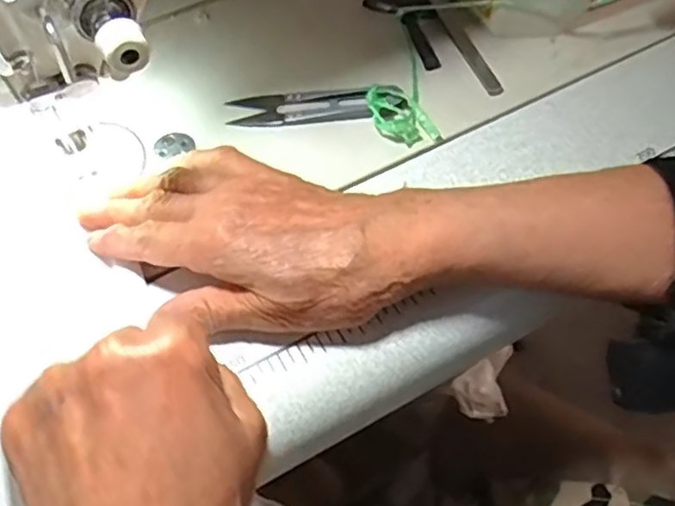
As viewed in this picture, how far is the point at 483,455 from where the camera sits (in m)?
0.539

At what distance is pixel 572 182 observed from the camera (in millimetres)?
307

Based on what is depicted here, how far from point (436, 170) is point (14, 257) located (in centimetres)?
22.1

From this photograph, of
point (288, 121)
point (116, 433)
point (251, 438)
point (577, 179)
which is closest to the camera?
point (116, 433)

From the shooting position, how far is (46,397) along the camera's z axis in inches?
8.46

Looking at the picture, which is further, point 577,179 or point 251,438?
point 577,179

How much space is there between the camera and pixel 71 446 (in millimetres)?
211

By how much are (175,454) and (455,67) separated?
0.281 meters

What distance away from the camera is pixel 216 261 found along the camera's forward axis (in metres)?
0.288

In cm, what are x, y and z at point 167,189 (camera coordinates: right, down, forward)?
(-8.2, -3.1, 32.3)

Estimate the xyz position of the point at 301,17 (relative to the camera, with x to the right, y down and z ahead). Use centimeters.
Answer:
(-2.3, -15.1, 42.8)

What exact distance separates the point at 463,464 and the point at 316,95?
0.334 metres

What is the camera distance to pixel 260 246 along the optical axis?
0.286 m

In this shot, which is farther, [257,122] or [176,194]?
[257,122]

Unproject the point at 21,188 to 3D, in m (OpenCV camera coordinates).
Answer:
(-0.162, -0.033, 0.342)

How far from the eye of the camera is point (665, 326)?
299 mm

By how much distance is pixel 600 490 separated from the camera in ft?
1.534

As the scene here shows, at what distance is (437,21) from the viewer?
41.0cm

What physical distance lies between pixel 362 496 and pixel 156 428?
0.637m

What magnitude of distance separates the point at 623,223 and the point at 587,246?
1.8 centimetres

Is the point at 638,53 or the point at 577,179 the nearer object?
the point at 577,179

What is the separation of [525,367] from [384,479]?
0.755 feet

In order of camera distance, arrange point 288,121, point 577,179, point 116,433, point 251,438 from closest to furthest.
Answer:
point 116,433 → point 251,438 → point 577,179 → point 288,121
